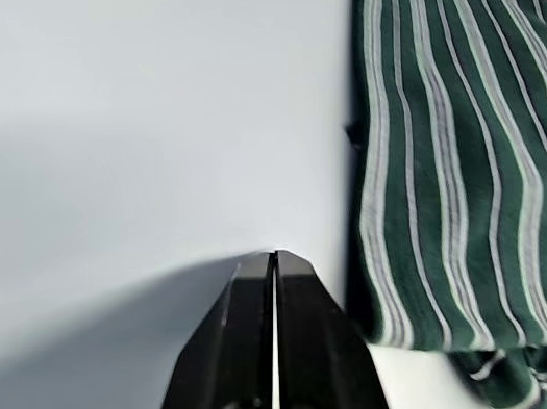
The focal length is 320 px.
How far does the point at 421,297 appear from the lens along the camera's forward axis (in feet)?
0.359

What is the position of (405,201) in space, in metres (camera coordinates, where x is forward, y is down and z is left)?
(0.125, -0.001, -0.053)

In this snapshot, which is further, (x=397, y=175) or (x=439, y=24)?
(x=439, y=24)

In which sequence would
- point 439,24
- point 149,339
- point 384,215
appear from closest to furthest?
point 149,339 → point 384,215 → point 439,24

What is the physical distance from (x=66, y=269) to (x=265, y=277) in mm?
51

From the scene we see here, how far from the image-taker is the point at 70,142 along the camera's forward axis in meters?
0.090

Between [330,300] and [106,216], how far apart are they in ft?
0.211

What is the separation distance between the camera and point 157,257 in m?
0.092

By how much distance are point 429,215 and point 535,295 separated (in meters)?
0.054

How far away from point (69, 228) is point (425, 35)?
0.189 m

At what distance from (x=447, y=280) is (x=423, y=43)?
0.422 feet

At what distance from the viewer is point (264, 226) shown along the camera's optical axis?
10.7 centimetres

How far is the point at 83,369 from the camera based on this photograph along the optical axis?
0.079 meters

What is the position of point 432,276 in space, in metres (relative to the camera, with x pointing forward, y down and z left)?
(0.113, 0.027, -0.059)

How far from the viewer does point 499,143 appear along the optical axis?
137 millimetres

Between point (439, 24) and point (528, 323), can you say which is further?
point (439, 24)

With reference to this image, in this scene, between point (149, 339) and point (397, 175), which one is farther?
point (397, 175)

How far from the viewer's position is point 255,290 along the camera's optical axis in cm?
7.3

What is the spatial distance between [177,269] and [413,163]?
0.335 ft

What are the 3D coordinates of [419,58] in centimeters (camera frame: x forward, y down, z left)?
(16.4, -7.5, -7.5)

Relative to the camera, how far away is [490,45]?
17.4cm

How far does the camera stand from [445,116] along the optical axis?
144mm

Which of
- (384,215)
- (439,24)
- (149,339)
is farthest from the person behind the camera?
(439,24)
